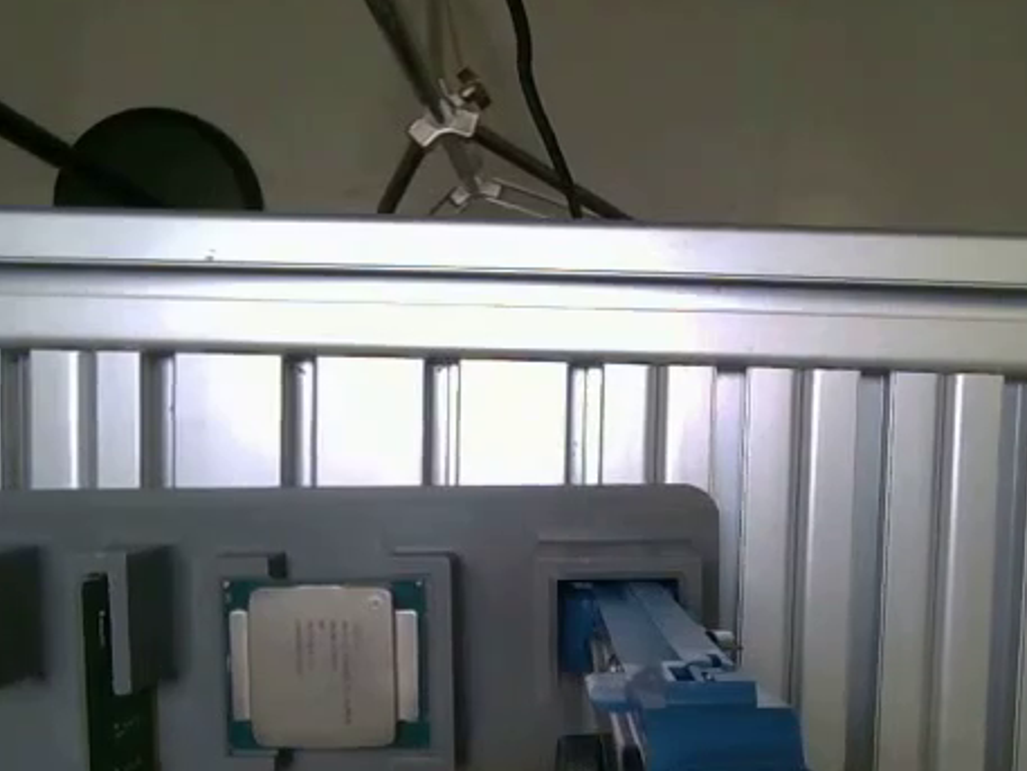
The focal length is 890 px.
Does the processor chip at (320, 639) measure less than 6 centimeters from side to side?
yes
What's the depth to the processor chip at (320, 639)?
about 226 millimeters
